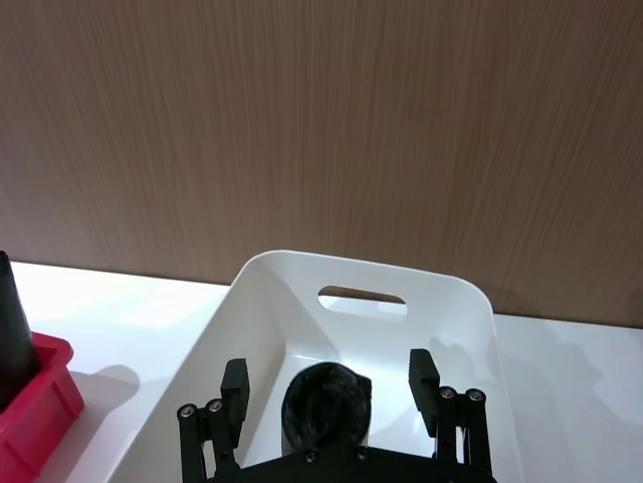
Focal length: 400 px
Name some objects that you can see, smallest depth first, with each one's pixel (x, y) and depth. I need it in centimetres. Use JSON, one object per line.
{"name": "red plastic bin", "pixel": [36, 421], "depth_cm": 28.6}
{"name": "white plastic bin", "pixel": [272, 316], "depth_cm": 36.2}

